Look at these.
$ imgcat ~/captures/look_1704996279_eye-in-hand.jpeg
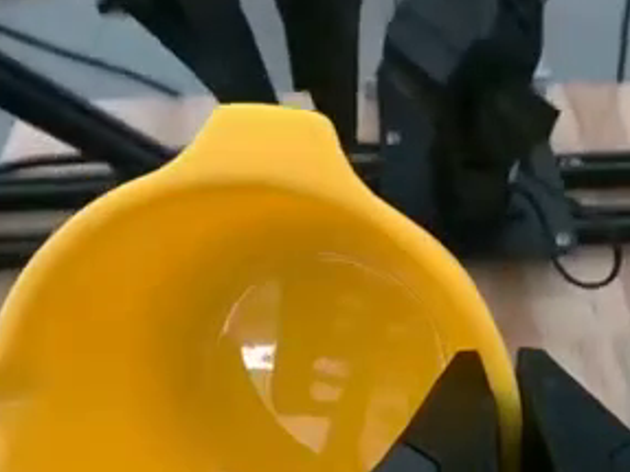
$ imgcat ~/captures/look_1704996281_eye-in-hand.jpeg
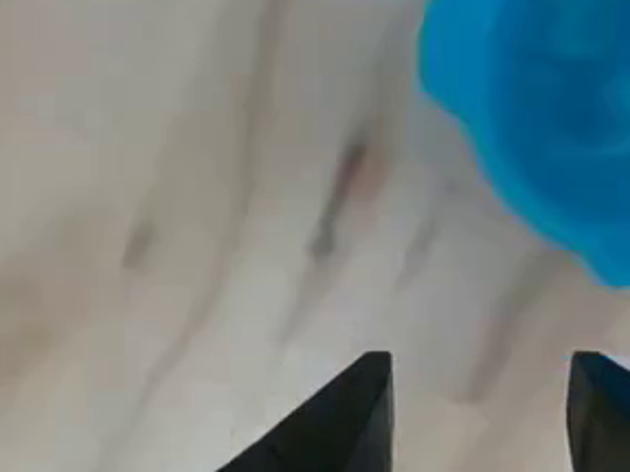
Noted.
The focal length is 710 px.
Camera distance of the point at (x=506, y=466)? About 17.6 cm
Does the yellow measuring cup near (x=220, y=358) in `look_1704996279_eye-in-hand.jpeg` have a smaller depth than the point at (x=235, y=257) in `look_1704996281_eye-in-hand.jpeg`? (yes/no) Yes
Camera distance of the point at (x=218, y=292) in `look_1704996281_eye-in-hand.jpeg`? About 16.2 cm
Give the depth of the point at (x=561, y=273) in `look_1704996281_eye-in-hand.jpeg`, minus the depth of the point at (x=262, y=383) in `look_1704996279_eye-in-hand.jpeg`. 2.2 cm
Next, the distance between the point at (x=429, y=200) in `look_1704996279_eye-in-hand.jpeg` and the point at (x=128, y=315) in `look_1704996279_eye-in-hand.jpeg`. About 37.1 cm
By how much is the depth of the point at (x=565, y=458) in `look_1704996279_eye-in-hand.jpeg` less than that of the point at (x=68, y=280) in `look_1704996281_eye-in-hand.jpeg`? 9.4 cm
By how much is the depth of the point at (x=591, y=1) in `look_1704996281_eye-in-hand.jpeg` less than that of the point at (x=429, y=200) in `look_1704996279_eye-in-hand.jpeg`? 35.2 cm
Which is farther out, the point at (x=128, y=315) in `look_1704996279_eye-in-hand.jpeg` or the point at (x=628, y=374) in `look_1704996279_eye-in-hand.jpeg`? The point at (x=628, y=374) in `look_1704996279_eye-in-hand.jpeg`
